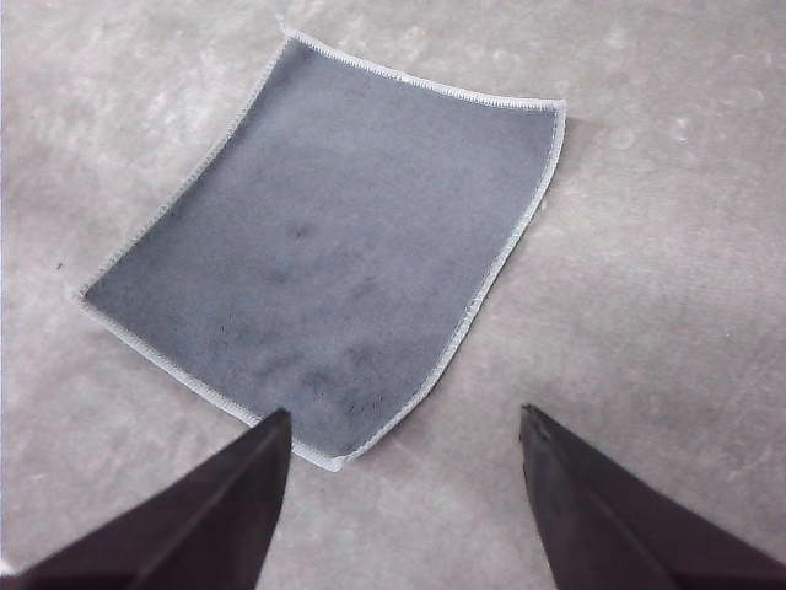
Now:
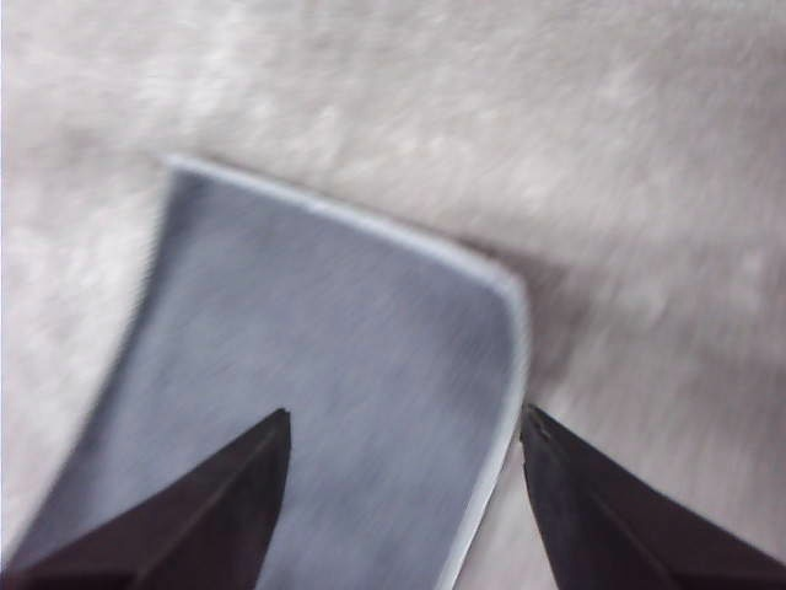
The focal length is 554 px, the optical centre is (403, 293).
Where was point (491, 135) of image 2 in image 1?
[536, 54]
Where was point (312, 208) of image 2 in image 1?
[401, 79]
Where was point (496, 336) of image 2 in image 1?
[533, 153]
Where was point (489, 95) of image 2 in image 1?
[535, 34]
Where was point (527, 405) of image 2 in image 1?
[551, 185]
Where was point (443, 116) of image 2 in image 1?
[504, 41]
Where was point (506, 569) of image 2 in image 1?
[532, 266]
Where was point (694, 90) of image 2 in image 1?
[655, 45]
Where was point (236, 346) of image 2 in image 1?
[325, 159]
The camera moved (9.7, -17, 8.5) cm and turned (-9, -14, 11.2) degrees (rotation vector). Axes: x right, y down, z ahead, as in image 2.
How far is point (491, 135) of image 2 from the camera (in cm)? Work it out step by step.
Match in image 1: (536, 54)
Lens distortion: small
Corrected for the turn = (536, 54) rotated by (9, 14, -11.2) degrees = (641, -127)
Parallax in y = -127 - 135 = -262 px
Pixels from centre = -127 - 293 = -420 px
Depth = (focal length × move down - pixels from centre × move ahead) / parallax = (554 × (-17) - (-420) × 8.5) / (-262) = (-9418 - (-3570)) / (-262) = -5848 / (-262) = 22.3 cm
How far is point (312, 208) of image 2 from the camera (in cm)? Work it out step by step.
Match in image 1: (401, 79)
Lens distortion: small
Corrected for the turn = (401, 79) rotated by (9, 14, -11.2) degrees = (488, -43)
Parallax in y = -43 - 208 = -251 px
Pixels from centre = -43 - 293 = -336 px
Depth = (focal length × move down - pixels from centre × move ahead) / parallax = (554 × (-17) - (-336) × 8.5) / (-251) = (-9418 - (-2856)) / (-251) = -6562 / (-251) = 26.1 cm
